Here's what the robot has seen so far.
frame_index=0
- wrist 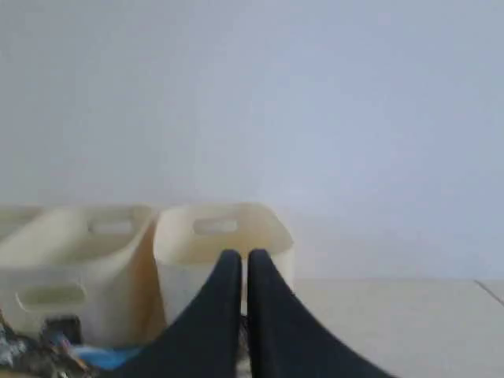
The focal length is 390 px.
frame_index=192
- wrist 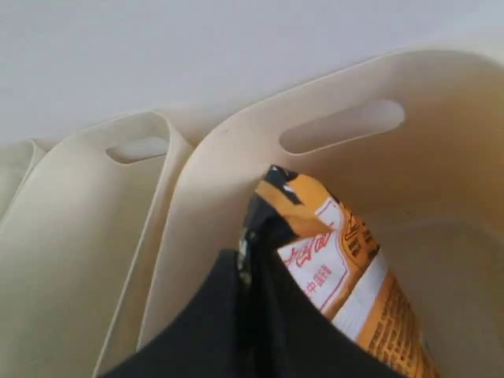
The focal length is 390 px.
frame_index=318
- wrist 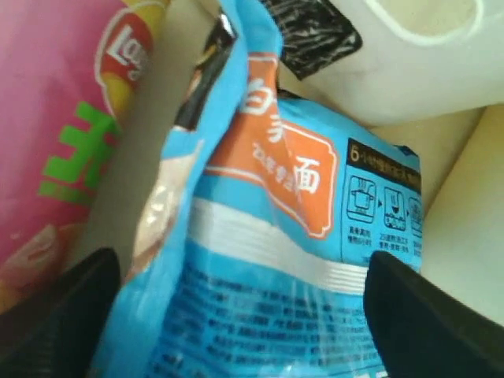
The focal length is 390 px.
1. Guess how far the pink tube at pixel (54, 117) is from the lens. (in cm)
Seen from the camera, the pink tube at pixel (54, 117) lies at a depth of 11.3 centimetres.
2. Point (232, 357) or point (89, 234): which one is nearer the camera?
In the depth comparison of point (232, 357) and point (89, 234), the closer one is point (232, 357).
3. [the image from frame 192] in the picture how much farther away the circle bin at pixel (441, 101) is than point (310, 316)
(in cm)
The distance from the camera to the circle bin at pixel (441, 101) exceeds that to point (310, 316) by 10.9 centimetres.
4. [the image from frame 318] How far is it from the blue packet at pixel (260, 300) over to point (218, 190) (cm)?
Taking depth into account, the blue packet at pixel (260, 300) and point (218, 190) are 2.9 centimetres apart.
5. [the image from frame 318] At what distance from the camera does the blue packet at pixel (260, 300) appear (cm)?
The blue packet at pixel (260, 300) has a depth from the camera of 9.4 centimetres.
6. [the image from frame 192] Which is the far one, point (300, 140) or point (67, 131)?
Looking at point (300, 140) and point (67, 131), the one further back is point (67, 131).
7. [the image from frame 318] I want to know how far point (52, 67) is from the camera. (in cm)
The range from the camera to point (52, 67) is 11.2 centimetres.
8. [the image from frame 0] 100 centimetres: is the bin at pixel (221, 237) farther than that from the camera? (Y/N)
N
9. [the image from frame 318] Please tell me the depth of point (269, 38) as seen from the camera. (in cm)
Point (269, 38) lies at roughly 10.5 centimetres from the camera.
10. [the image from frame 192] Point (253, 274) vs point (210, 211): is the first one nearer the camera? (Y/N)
Y
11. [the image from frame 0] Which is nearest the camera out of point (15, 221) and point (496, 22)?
Of point (15, 221) and point (496, 22), the one in front from the camera's view is point (496, 22).
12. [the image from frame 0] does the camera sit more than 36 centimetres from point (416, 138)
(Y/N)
Y
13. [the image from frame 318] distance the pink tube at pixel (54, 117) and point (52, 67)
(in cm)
Taking depth into account, the pink tube at pixel (54, 117) and point (52, 67) are 1.4 centimetres apart.
